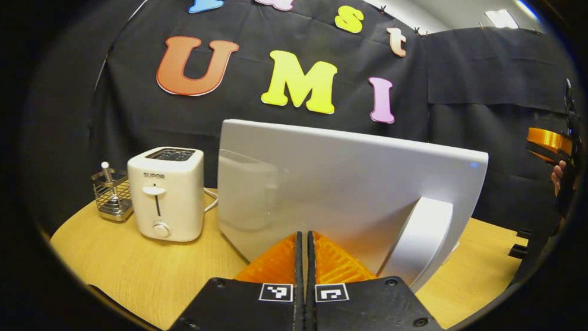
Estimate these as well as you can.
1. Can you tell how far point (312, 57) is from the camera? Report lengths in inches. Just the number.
28.6
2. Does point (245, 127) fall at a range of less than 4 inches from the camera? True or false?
false
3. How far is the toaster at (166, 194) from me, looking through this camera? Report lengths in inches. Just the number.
9.6
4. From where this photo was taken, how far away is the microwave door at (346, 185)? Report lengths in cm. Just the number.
13.5
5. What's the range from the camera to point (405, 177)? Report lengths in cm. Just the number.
10.5
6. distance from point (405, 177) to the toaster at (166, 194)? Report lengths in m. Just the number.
0.306
